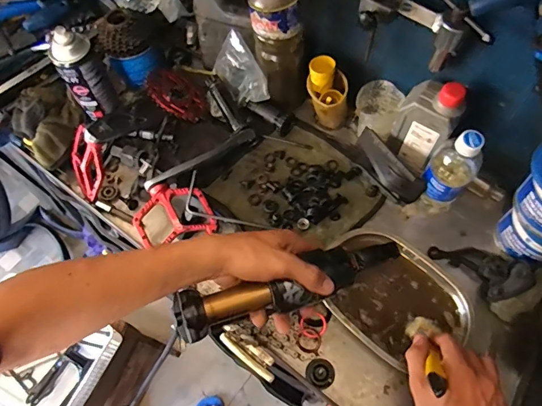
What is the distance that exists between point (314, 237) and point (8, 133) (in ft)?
1.829

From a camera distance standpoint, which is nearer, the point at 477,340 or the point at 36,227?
the point at 477,340

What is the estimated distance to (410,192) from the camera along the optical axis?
2.145ft

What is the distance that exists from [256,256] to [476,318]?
384 millimetres

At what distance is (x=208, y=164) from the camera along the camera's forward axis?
69.6 centimetres

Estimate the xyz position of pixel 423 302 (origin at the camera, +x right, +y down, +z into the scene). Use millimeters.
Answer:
(217, 141, 613)

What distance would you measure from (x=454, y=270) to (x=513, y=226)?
10.3cm

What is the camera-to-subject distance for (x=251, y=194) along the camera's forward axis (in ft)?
2.300

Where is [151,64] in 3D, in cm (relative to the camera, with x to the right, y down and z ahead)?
(-21.1, -24.4, 76.1)

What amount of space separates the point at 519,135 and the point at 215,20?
1.619 feet

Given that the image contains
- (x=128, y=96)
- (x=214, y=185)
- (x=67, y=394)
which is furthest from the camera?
(x=67, y=394)

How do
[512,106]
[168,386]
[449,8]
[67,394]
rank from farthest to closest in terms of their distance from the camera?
1. [168,386]
2. [67,394]
3. [512,106]
4. [449,8]

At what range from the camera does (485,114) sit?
612mm

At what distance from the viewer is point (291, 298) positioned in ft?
1.479

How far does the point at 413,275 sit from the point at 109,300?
42.1 centimetres

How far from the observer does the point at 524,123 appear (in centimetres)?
59.2

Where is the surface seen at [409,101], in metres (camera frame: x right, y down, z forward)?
(0.196, -0.144, 0.609)

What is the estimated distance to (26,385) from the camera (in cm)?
101.1

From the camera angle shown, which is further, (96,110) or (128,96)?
(128,96)

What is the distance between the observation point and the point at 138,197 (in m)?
0.707

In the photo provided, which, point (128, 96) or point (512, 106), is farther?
point (128, 96)

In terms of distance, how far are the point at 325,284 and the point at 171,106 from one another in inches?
17.75

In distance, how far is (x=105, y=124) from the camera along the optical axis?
66.0cm
